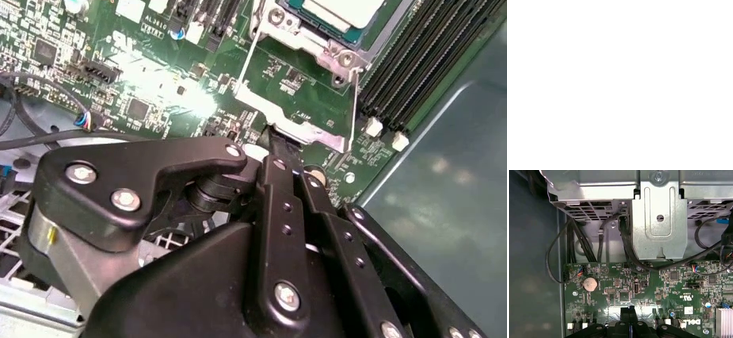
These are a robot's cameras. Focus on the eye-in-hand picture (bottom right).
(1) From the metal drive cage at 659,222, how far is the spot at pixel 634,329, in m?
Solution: My estimate is 0.088 m.
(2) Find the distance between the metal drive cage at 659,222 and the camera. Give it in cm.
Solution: About 12.1 cm.
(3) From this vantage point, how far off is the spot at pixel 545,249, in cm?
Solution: 16.0 cm, roughly.
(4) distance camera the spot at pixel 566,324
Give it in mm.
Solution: Approximately 204 mm.
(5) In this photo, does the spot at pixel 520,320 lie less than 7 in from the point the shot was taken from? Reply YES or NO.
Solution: YES
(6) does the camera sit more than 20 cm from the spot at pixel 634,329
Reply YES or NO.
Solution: NO
